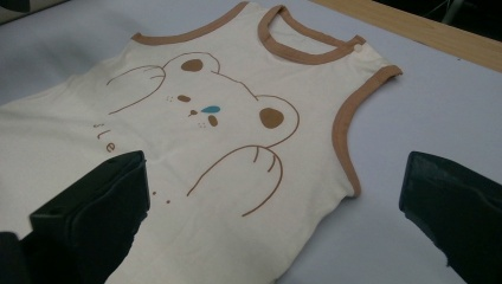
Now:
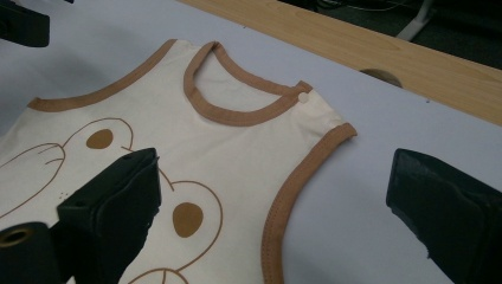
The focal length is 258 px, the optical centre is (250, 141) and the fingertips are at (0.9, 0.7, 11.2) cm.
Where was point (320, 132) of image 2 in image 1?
[373, 70]
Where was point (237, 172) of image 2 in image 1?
[307, 92]
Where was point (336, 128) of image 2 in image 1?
[386, 67]
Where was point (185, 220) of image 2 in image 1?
[269, 118]
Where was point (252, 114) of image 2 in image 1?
[317, 56]
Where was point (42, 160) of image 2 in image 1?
[147, 75]
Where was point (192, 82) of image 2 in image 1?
[266, 31]
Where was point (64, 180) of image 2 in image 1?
[168, 89]
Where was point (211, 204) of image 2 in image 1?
[289, 110]
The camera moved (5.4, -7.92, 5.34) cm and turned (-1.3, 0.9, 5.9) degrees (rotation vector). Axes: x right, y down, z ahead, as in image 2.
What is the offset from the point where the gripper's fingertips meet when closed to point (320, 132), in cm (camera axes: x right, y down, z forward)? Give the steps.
Match in image 1: (373, 70)
Lens distortion: small
With the camera's turn undone = (373, 70) rotated by (1.3, -0.9, -5.9) degrees = (361, 52)
Shift in y = 52 − 132 = -80 px
Pixels from centre = 52 − 141 = -89 px
Depth = (focal length × move down − pixels from centre × move ahead) / shift = (258 × (-7.92) − (-89) × 5.34) / (-80) = (-2043.36 − (-475.26)) / (-80) = -1568.1 / (-80) = 19.6 cm
Right of the camera = (x − centre x) × depth / focal length = (320 − 250) × 19.6 / 258 = 5.3 cm
Down from the camera = (y − centre y) × depth / focal length = (132 − 141) × 19.6 / 258 = -0.7 cm
From the fingertips = (right, down, depth) − fingertips = (5.3, -0.7, 19.6) − (0.9, 0.7, 11.2) = (4.4, -1.4, 8.4) cm
Between the fingers? no
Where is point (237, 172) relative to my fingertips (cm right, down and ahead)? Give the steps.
Match in image 1: (307, 92)
Lens distortion: small
With the camera's turn undone = (307, 92) rotated by (1.3, -0.9, -5.9) degrees = (297, 81)
Shift in y = 81 − 172 = -91 px
Pixels from centre = 81 − 141 = -60 px
Depth = (focal length × move down − pixels from centre × move ahead) / shift = (258 × (-7.92) − (-60) × 5.34) / (-91) = (-2043.36 − (-320.4)) / (-91) = -1722.96 / (-91) = 18.9 cm
Right of the camera = (x − centre x) × depth / focal length = (237 − 250) × 18.9 / 258 = -1.0 cm
Down from the camera = (y − centre y) × depth / focal length = (172 − 141) × 18.9 / 258 = 2.3 cm
From the fingertips = (right, down, depth) − fingertips = (-1.0, 2.3, 18.9) − (0.9, 0.7, 11.2) = (-1.9, 1.6, 7.7) cm
Between the fingers? no
